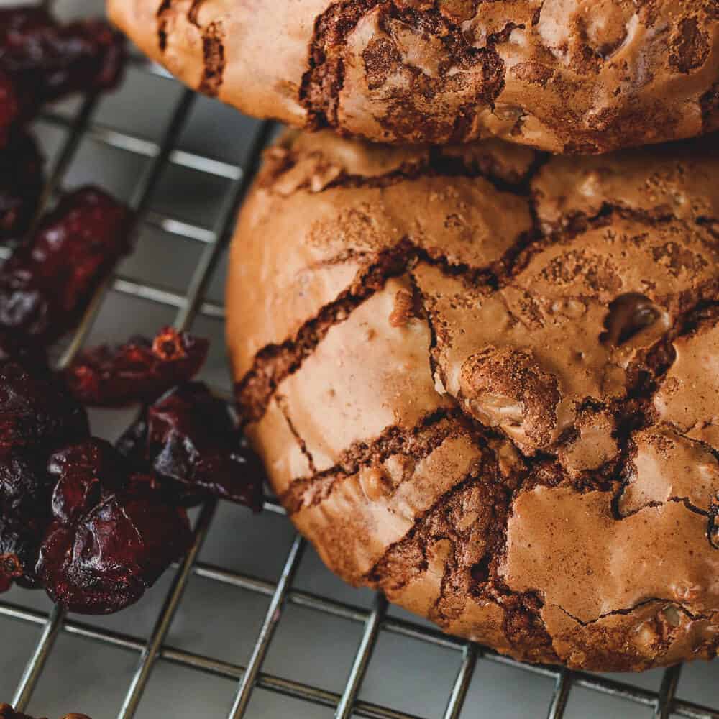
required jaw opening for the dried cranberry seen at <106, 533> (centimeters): 1.4
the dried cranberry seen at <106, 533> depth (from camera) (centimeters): 14.9
